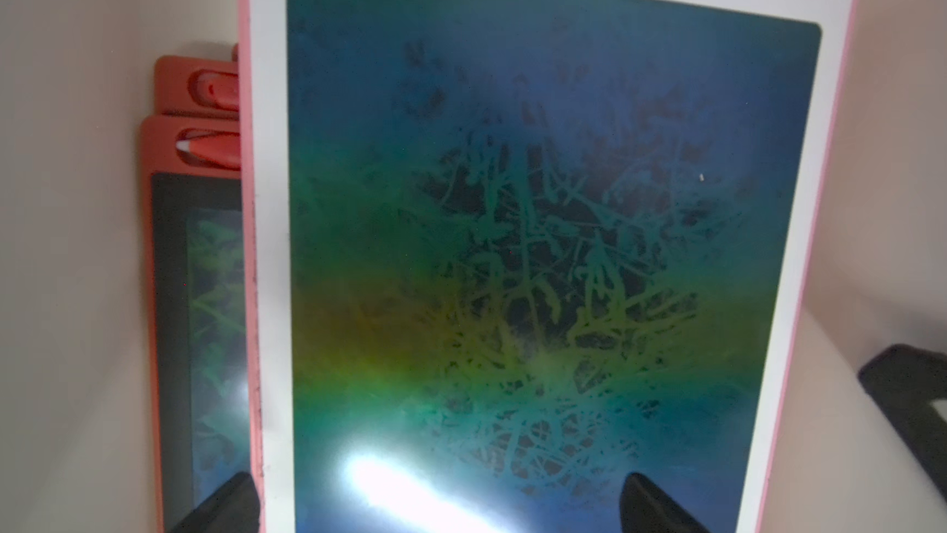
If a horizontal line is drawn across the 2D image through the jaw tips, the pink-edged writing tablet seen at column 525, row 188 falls above it.
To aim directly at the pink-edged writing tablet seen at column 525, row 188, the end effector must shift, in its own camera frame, up.
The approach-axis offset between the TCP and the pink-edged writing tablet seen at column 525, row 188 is 0.05m.
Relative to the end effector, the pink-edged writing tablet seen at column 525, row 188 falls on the right.
